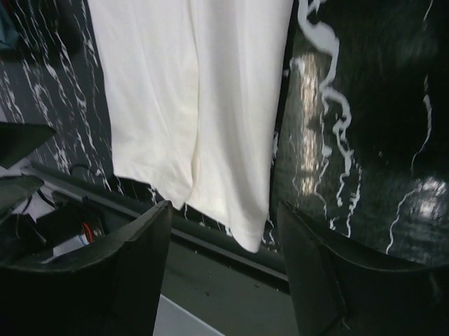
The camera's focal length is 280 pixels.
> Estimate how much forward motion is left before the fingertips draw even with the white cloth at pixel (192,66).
124 mm
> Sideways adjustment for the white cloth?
26 mm to the left
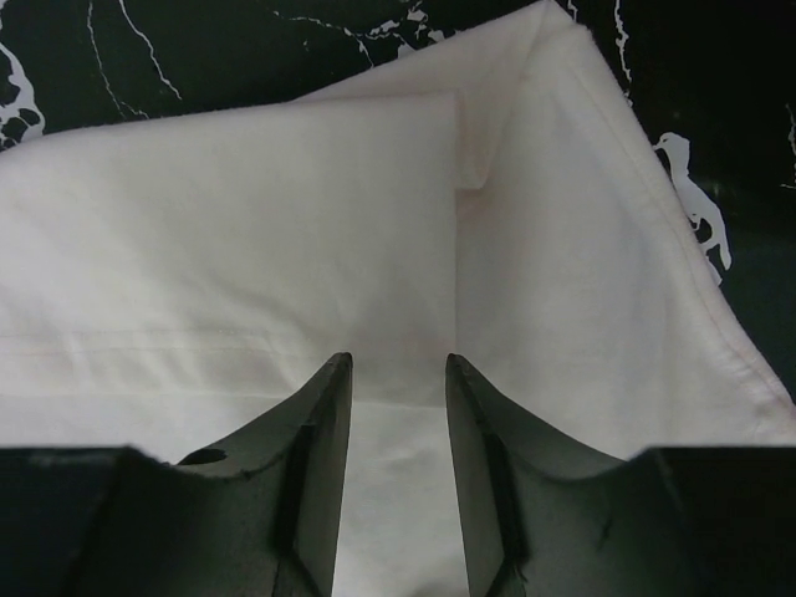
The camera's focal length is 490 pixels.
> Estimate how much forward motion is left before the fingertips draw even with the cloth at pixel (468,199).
37 mm
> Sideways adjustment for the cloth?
21 mm to the right
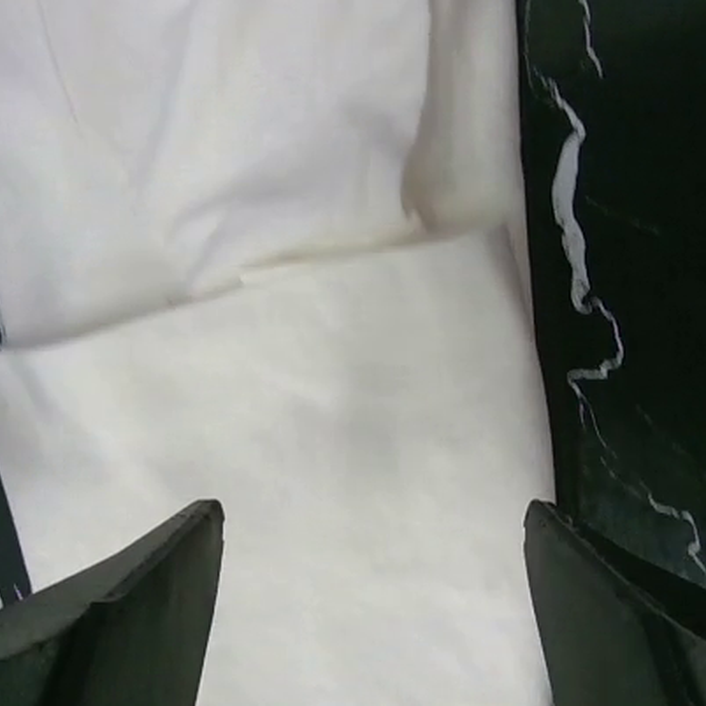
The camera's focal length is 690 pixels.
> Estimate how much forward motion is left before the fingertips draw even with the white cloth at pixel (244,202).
118 mm
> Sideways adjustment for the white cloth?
41 mm to the left
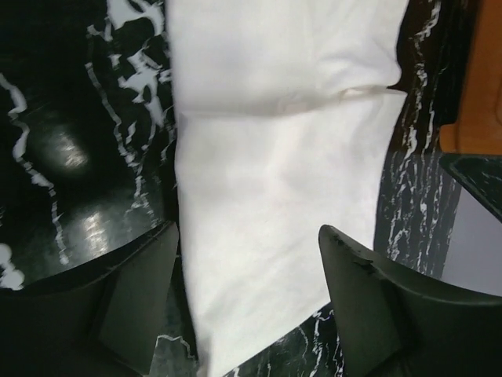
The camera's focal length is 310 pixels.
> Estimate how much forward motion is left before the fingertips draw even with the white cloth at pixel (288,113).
105 mm
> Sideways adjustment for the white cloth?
27 mm to the right
